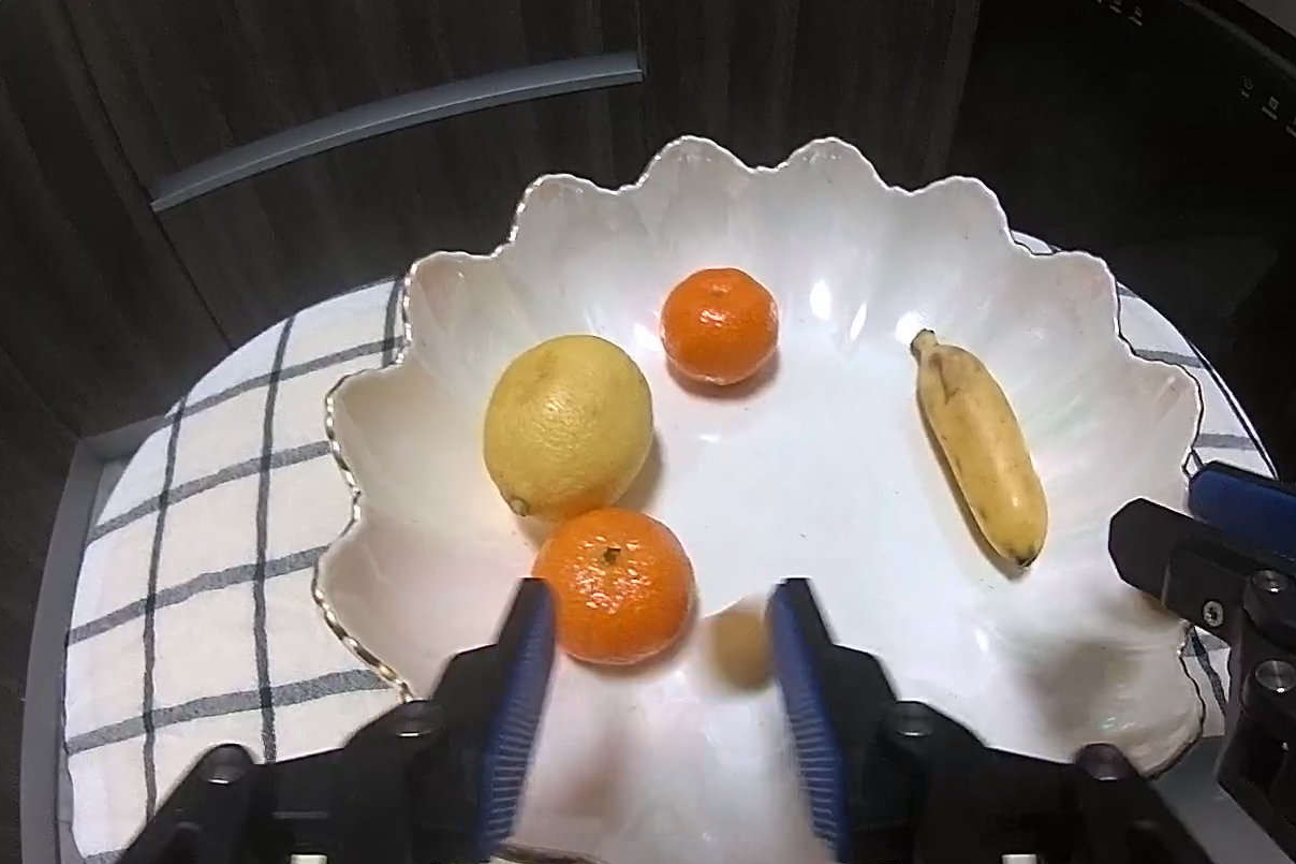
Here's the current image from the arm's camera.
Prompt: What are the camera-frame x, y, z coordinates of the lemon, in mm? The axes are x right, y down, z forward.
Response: (-27, -7, 193)

